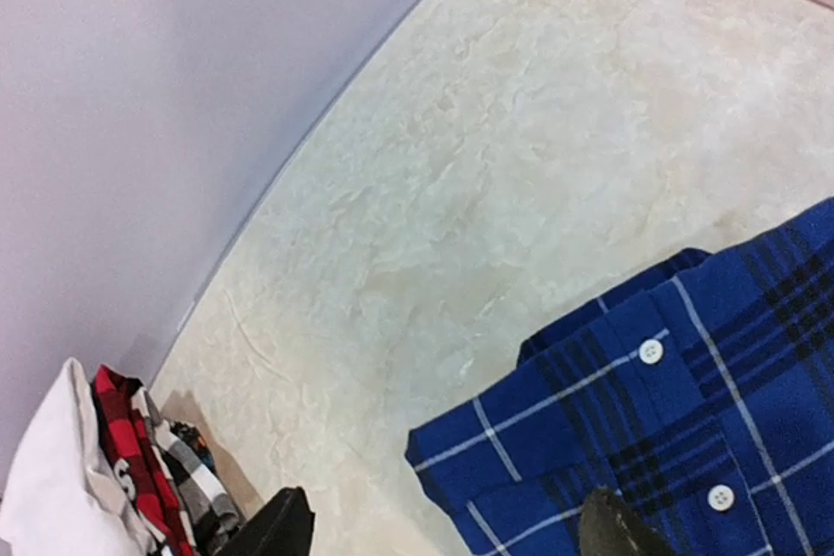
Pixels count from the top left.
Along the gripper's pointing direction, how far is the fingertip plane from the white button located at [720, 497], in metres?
0.061 m
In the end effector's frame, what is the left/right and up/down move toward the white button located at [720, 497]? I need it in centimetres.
13.2 cm right, then 9.1 cm down
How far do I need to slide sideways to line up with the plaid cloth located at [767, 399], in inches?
6.0 in right
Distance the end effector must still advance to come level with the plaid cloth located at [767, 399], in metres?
0.082 m
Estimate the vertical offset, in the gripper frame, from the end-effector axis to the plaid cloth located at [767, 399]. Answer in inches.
1.9 in down
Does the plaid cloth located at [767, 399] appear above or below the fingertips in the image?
above
